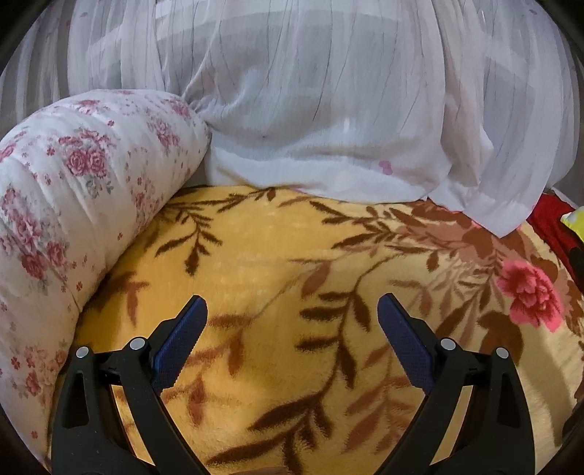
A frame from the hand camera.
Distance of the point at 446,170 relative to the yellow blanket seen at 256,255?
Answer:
0.425 meters
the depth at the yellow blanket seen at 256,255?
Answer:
0.297 meters
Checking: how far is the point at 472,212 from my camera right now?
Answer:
0.374 meters
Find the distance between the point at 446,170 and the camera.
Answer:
0.387 meters
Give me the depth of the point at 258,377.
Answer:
0.162 meters
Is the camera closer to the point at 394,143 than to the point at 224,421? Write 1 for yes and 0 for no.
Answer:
0
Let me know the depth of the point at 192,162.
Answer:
0.419 meters
